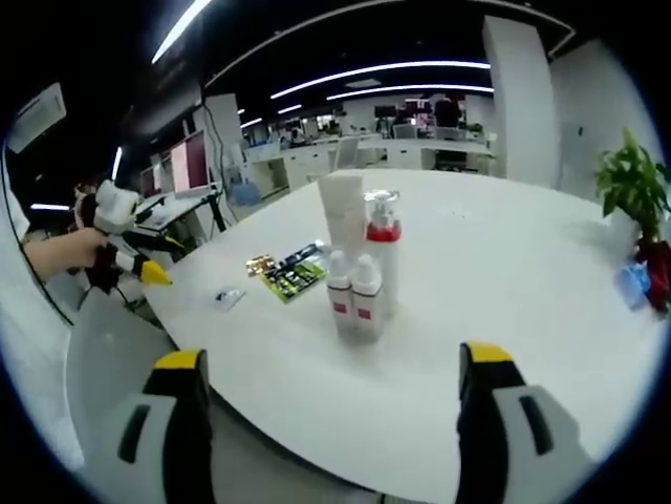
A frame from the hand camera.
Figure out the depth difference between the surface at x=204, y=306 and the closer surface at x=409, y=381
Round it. 0.17 meters
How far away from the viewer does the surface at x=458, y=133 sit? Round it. 2.82 meters
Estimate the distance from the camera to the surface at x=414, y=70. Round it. 3.64 meters
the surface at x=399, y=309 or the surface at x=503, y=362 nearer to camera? The surface at x=503, y=362
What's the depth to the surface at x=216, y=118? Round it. 3.51 meters
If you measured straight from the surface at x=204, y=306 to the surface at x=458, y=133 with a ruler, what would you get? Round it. 3.94 meters
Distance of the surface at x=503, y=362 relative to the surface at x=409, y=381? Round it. 0.16 meters
